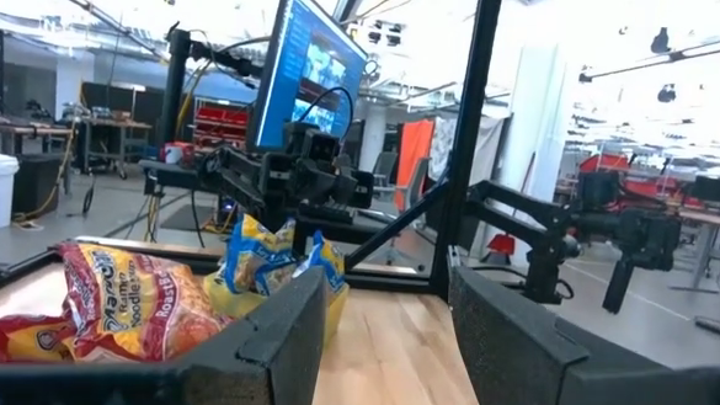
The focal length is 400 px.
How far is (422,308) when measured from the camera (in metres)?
0.715

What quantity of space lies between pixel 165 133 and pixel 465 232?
0.919 m

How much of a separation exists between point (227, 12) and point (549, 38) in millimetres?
3847

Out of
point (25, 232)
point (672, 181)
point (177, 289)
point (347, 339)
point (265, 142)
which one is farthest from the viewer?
point (672, 181)

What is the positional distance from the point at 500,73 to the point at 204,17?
144.44 inches

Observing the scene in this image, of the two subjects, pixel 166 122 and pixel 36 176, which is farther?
pixel 36 176

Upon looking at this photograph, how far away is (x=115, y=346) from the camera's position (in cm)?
27.1

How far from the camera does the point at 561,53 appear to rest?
4366 millimetres

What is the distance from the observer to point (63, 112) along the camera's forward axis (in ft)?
15.984

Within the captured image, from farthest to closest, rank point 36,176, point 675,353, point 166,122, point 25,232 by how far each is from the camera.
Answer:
1. point 36,176
2. point 25,232
3. point 675,353
4. point 166,122

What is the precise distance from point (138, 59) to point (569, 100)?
5195mm

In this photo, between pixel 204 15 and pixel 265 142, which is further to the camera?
pixel 204 15

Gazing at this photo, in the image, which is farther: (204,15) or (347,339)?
(204,15)

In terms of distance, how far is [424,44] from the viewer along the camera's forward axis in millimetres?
5185

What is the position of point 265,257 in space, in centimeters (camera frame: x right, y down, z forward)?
(-13.0, 7.6, 54.0)

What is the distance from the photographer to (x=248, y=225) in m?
0.540

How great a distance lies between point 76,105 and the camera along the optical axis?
4912mm

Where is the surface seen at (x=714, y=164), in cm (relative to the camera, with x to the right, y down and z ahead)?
(384.9, -41.3, 437.0)

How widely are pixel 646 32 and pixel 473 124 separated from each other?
500.8cm

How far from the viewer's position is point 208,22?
16.444 feet

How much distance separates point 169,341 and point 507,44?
4.982 m

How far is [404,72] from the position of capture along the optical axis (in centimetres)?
525.0

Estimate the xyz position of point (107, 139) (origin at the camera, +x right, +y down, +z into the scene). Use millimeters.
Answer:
(-3367, -836, 5236)
